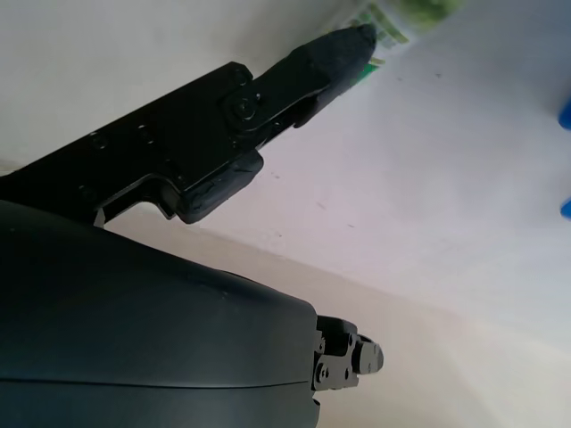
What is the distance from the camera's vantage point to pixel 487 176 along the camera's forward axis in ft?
0.92

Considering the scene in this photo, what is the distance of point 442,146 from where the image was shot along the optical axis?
26.5cm

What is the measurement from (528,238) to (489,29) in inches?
8.54

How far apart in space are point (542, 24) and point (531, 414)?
52.4cm

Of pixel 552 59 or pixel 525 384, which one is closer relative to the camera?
pixel 552 59

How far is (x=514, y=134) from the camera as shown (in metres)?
0.24

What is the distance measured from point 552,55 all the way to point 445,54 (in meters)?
0.06

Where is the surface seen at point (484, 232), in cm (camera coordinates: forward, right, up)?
(33.8, 18.5, -1.7)

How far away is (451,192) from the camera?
303mm

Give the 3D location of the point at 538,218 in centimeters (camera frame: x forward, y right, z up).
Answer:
(30.4, 21.5, -0.3)

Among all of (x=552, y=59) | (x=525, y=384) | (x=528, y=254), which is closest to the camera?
(x=552, y=59)

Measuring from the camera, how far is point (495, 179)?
0.920ft

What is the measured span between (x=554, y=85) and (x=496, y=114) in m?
0.03

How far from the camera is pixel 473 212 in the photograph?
0.32 metres

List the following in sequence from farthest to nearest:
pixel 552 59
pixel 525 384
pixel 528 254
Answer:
pixel 525 384
pixel 528 254
pixel 552 59

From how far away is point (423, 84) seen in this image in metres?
0.23

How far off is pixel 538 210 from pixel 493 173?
0.06 metres

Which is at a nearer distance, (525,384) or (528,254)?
(528,254)

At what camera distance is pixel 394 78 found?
8.98 inches

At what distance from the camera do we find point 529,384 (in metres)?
0.49

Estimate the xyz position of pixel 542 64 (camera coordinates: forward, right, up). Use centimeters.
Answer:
(20.1, 14.5, 8.7)

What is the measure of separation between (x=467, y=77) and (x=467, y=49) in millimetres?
19

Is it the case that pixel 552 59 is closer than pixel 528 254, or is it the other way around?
pixel 552 59
